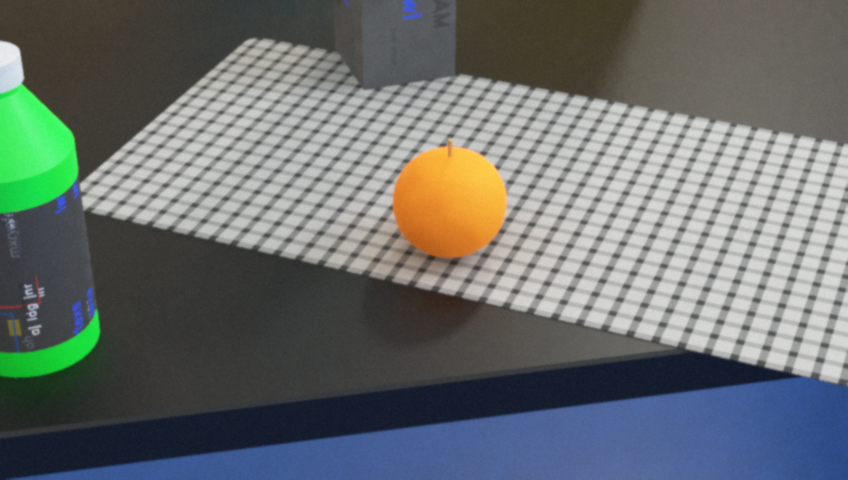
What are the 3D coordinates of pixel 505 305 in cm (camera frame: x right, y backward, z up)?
(4.3, -82.6, -3.5)

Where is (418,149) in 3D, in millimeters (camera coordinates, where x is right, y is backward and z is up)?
(-3, -969, 57)

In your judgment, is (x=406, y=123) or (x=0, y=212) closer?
(x=0, y=212)

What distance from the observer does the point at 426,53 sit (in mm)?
1038

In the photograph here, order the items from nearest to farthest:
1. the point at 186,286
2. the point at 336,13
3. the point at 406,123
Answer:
the point at 186,286
the point at 406,123
the point at 336,13

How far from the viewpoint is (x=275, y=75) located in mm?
1055

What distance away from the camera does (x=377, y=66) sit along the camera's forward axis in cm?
103.0

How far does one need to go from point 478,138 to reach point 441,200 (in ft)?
0.527

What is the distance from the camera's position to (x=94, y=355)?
78.9 cm

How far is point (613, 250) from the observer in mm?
872

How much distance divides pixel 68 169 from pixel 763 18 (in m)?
0.592

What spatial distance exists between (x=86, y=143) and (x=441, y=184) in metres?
0.267

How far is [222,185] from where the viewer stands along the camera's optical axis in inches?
36.67

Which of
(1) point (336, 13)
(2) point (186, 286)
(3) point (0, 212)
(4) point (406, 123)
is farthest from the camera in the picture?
(1) point (336, 13)

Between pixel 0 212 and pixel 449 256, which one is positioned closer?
pixel 0 212

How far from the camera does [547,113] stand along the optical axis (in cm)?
101.0

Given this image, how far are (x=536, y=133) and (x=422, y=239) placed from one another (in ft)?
0.578

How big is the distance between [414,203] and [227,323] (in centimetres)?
11.9

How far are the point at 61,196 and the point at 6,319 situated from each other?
6.9 cm

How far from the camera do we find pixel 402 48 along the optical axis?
103.0 cm

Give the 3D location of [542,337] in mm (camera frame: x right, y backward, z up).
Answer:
(61, -803, -51)

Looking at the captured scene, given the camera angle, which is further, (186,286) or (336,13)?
(336,13)

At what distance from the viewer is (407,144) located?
97.5cm
